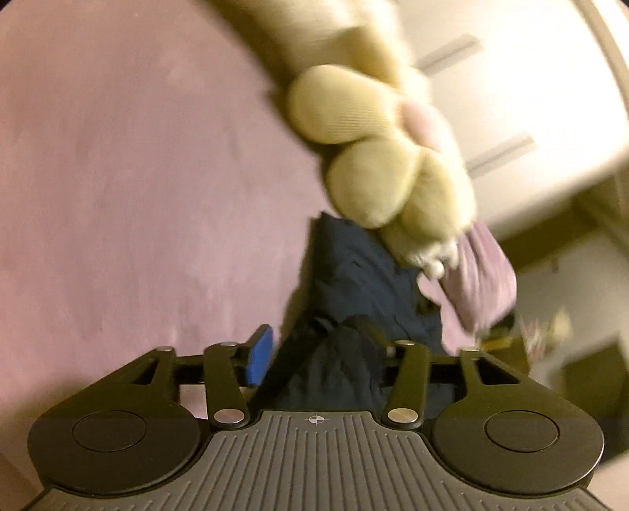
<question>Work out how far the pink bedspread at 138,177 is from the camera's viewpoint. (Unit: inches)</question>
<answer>approximately 8 in</answer>
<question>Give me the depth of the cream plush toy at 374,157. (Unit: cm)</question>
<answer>approximately 49 cm</answer>
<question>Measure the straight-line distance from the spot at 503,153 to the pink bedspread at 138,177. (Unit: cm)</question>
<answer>approximately 224 cm</answer>
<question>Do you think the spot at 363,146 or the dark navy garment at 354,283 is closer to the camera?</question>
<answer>the dark navy garment at 354,283</answer>
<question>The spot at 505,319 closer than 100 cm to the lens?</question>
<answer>nope</answer>
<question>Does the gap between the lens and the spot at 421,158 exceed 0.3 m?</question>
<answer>yep</answer>
